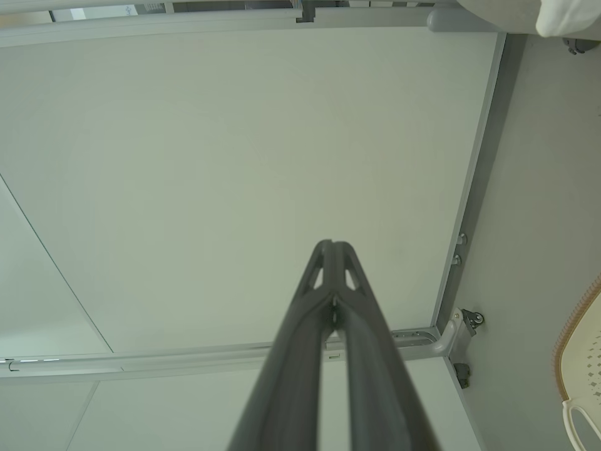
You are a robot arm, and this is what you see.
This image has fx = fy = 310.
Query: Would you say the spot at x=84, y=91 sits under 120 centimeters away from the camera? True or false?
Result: True.
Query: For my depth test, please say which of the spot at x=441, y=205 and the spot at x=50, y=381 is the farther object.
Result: The spot at x=50, y=381.
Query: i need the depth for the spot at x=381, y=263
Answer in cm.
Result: Around 93.9 centimeters.
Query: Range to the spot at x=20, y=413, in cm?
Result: Around 101.5 centimeters.
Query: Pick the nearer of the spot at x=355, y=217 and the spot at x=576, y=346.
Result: The spot at x=576, y=346.
